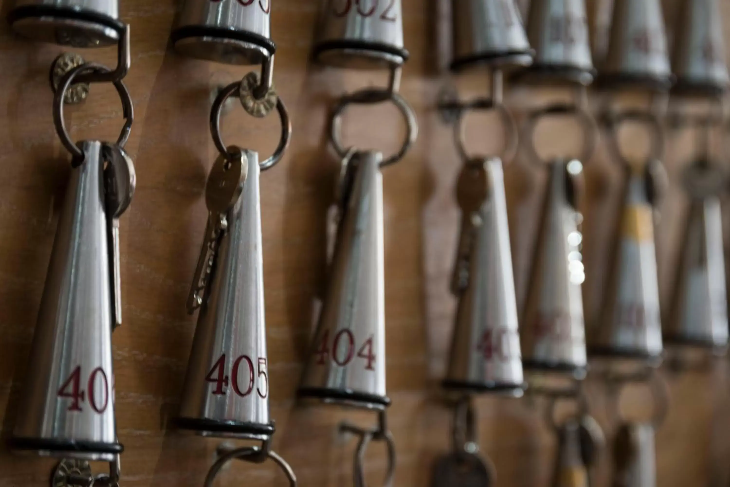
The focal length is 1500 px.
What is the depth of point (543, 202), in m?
0.563
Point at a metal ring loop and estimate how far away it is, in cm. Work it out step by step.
Location: (60, 108)
Endpoints: (55, 125), (126, 89)
Apparent size = sqrt((126 - 55)^2 + (125 - 89)^2) = 80 px
True size ≈ 2.3 cm
Depth = focal length * true size / apparent size = 1500 * 2.3 / 80 = 43.1 cm
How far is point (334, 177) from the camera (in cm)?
50.9
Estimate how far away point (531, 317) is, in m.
0.545
